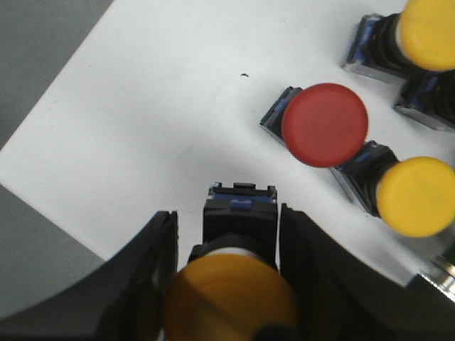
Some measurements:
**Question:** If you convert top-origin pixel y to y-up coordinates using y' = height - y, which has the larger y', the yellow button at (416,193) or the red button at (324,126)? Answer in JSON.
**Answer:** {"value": "the red button"}

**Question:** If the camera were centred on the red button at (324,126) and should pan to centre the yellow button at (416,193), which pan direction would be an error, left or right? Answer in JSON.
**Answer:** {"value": "left"}

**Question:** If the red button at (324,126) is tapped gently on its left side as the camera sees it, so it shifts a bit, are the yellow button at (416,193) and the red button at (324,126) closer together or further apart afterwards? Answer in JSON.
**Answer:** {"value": "closer together"}

